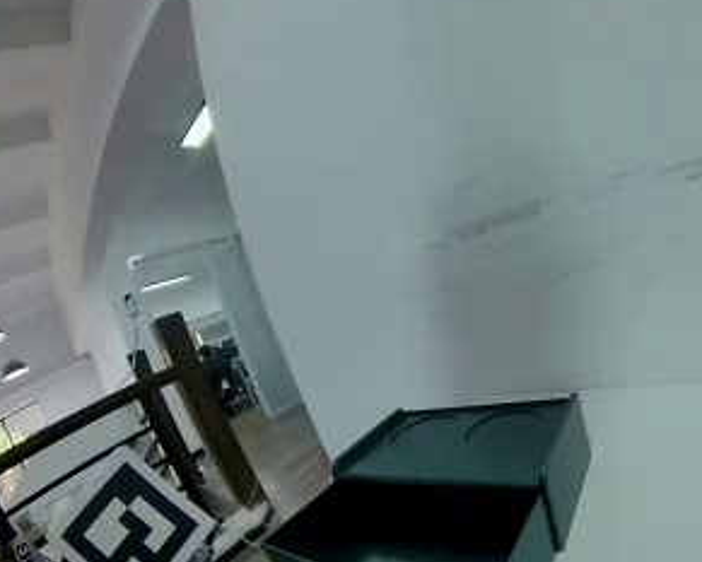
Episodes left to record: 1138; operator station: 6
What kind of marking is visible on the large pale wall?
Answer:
Dark, streaky scuff marks
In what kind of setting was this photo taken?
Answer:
An indoor space with pale walls
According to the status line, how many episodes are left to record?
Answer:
1138 episodes
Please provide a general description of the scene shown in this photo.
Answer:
The view is tilted and shows a large pale wall with a dark green, open-fronted object near the bottom. To the left there are dark railings with thick posts, a white panel with a bold black design, and a doorway leading to another room. Bright ceiling lights are visible in the background.
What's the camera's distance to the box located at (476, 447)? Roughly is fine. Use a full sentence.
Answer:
The box located at (476, 447) lies at roughly 0.30 metres from the camera.
